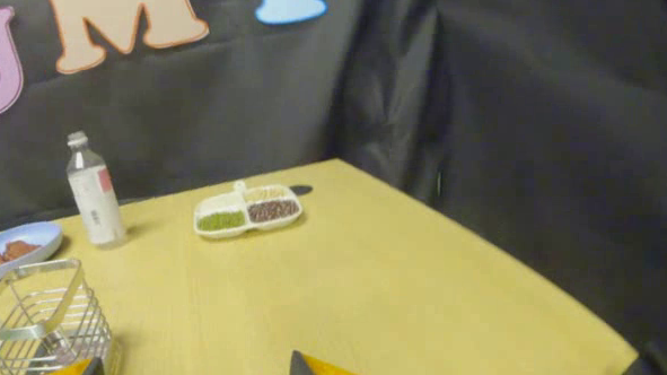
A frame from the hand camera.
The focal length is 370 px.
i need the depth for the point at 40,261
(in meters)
0.394
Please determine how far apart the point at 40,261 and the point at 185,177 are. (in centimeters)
45.6
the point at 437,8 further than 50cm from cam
Yes.
